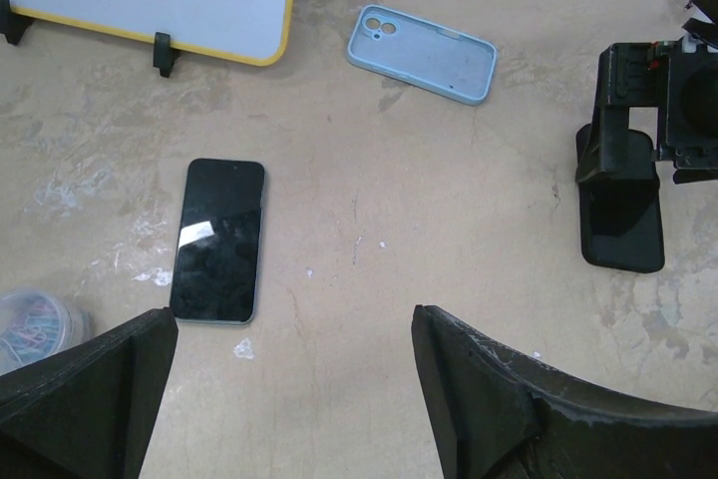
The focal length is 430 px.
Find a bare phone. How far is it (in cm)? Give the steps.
Pixel: (215, 268)
Opposite edges: (210, 322), (226, 161)
Span in the image = √((226 - 210)² + (322 - 161)²) = 162 px
True span ≈ 14.3 cm
Distance = focal length × true span / span in the image = 430 × 14.3 / 162 = 38.0 cm
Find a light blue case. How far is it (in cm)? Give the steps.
Pixel: (403, 47)
Opposite edges: (354, 30), (491, 77)
Span in the image = √((491 - 354)² + (77 - 30)²) = 145 px
True span ≈ 15.2 cm
Distance = focal length × true span / span in the image = 430 × 15.2 / 145 = 45.1 cm
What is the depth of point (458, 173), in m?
0.417
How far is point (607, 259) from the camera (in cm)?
39.2
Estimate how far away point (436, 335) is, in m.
0.126
